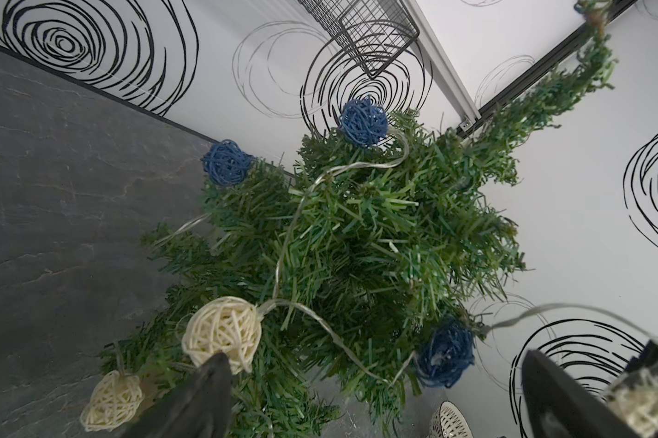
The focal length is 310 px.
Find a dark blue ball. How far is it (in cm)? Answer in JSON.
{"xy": [444, 360], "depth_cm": 17.8}
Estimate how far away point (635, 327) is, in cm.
60.2
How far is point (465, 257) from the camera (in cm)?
18.8
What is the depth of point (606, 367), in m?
0.613
